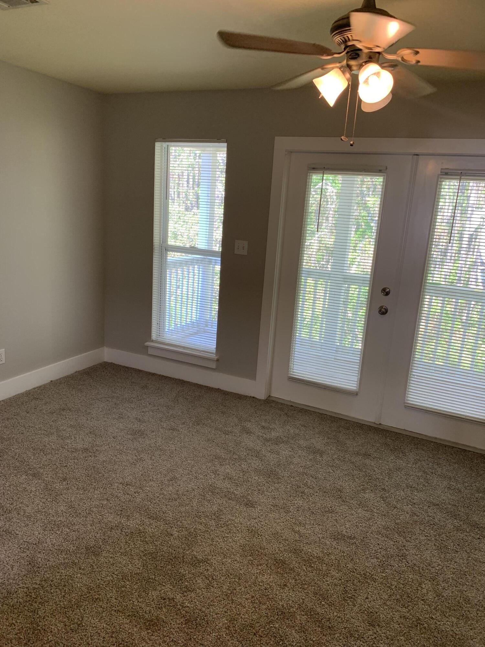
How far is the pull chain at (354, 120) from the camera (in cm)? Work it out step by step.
Edges: (357, 88), (351, 146)
Actual span ≈ 21.3 cm
Span in the image = √((357 − 351)² + (146 − 88)²) = 58 px
Focal length ≈ 490 px
Depth = focal length × actual span ÷ span in the image = 490 × 21.3 ÷ 58 = 179.9 cm
